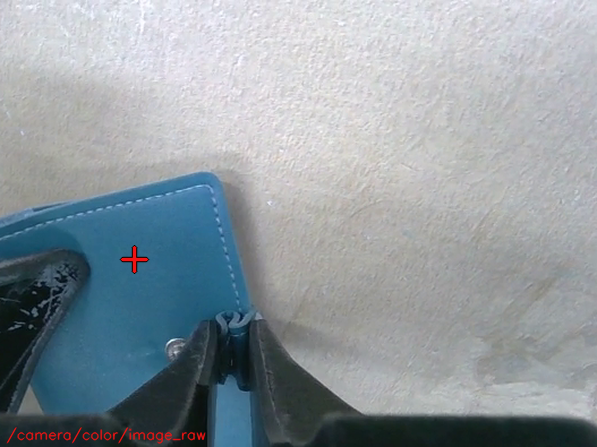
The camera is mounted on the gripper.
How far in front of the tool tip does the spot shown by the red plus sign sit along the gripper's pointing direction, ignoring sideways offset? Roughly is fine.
14 millimeters
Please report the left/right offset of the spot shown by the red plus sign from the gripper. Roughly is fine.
30 millimeters to the left
